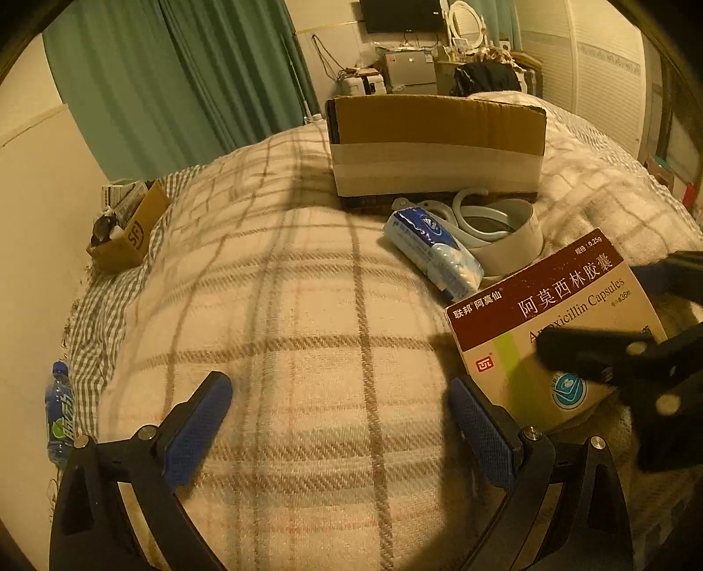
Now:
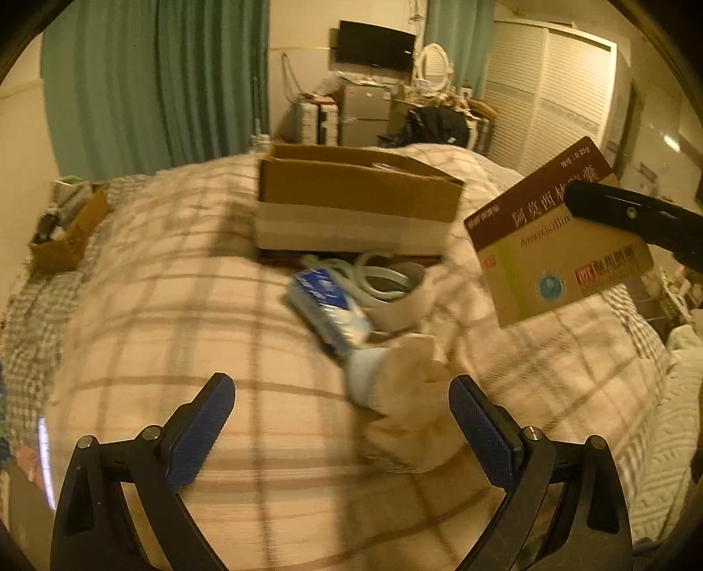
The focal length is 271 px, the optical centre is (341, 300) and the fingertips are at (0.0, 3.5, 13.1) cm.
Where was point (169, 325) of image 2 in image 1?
[246, 282]
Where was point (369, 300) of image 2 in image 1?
[473, 241]
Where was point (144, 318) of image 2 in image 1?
[213, 278]
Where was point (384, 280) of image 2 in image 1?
[485, 220]
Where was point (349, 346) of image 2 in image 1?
[467, 290]
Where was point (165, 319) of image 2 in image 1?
[240, 275]
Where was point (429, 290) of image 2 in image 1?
[537, 224]
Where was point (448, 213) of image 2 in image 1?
[537, 144]
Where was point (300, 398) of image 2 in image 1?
[420, 355]
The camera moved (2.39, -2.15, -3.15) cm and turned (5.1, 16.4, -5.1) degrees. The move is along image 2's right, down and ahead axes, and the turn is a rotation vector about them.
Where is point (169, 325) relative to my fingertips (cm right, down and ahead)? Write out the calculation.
Match in image 1: (246, 282)
Lens distortion: too large to triangulate
Depth ≈ 15.1 cm
Right of the camera ≈ -11.2 cm
Down from the camera ≈ 1.6 cm
From the fingertips = (right, down, depth) − fingertips = (-11.2, 1.6, 15.1) − (0.0, 3.5, 13.1) = (-11.2, -1.9, 2.0) cm
Between the fingers? no
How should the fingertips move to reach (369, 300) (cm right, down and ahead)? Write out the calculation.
Match in image 1: (473, 241)
Lens distortion: too large to triangulate
Depth ≈ 25.7 cm
Right of the camera = (x − centre x) × depth ÷ focal length = (369 − 341) × 25.7 ÷ 271 = 2.7 cm
Down from the camera = (y − centre y) × depth ÷ focal length = (300 − 300) × 25.7 ÷ 271 = 0.0 cm
From the fingertips = (right, down, depth) − fingertips = (2.7, 0.0, 25.7) − (0.0, 3.5, 13.1) = (2.7, -3.5, 12.6) cm
Between the fingers? no
